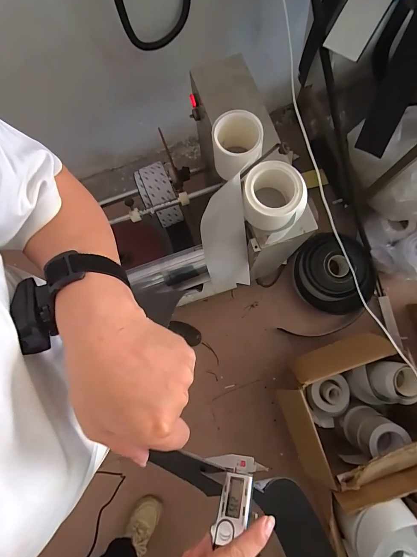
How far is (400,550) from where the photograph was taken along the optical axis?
0.696 meters

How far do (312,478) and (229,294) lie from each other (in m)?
0.681

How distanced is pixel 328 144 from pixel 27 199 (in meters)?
1.249

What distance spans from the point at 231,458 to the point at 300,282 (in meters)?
0.909

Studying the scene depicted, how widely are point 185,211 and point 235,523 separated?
0.849 m

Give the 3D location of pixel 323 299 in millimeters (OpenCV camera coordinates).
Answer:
(442, 78, 1122)

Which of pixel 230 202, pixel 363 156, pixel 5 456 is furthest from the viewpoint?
pixel 363 156

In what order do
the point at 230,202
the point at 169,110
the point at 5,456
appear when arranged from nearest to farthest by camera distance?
the point at 5,456 → the point at 230,202 → the point at 169,110

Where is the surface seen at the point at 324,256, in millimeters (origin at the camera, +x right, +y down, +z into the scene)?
(434, -81, 1087)

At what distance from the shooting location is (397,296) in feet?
3.975

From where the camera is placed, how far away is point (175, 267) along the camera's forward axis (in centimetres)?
72.3

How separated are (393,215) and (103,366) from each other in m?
1.088

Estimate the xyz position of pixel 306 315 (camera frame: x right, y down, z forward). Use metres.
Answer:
(0.393, 0.144, 1.170)

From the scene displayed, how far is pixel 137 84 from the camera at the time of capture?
1.113m

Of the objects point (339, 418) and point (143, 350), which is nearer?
point (143, 350)

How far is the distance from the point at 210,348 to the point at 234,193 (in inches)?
30.37

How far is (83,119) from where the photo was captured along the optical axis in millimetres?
1397

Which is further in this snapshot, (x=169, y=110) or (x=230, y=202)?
(x=169, y=110)

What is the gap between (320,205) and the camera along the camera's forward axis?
1.279 m

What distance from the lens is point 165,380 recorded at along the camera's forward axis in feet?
0.729

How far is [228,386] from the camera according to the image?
3.887 feet

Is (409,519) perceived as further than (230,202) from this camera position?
Yes

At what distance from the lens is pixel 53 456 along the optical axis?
260 millimetres
